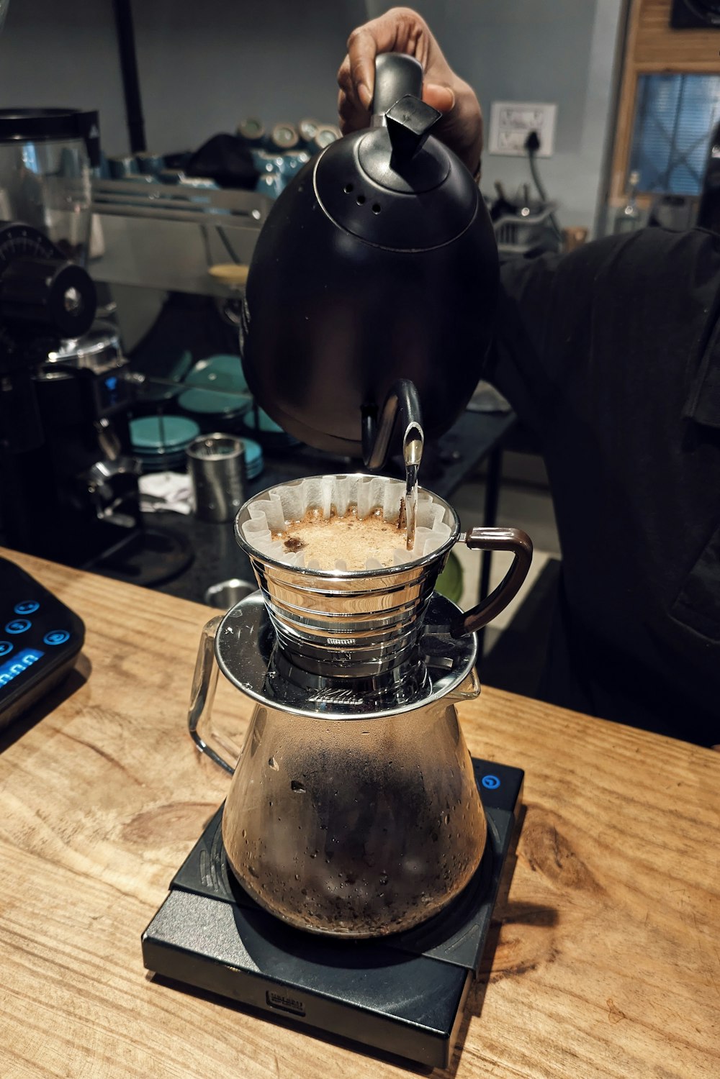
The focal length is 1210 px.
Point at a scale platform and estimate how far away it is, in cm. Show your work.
Pixel: (337, 969)
Edges: (142, 956), (486, 936)
Size in the image = sqrt((486 - 142)^2 + (956 - 936)^2) = 345 px
Actual size: about 16.5 cm
Depth = focal length * actual size / size in the image = 1210 * 16.5 / 345 = 57.9 cm
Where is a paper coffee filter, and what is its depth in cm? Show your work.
Pixel: (343, 498)
Edges: (250, 513), (450, 516)
Size in the image = sqrt((450 - 250)^2 + (516 - 513)^2) = 200 px
Actual size: about 9.8 cm
Depth = focal length * actual size / size in the image = 1210 * 9.8 / 200 = 59.3 cm
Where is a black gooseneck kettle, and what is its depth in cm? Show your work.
Pixel: (374, 284)
Edges: (341, 452), (412, 57)
Size in the image = sqrt((412 - 341)^2 + (452 - 57)^2) = 401 px
Actual size: about 21.6 cm
Depth = focal length * actual size / size in the image = 1210 * 21.6 / 401 = 65.2 cm
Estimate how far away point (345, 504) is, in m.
0.600
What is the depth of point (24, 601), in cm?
83.2
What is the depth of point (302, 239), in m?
0.656
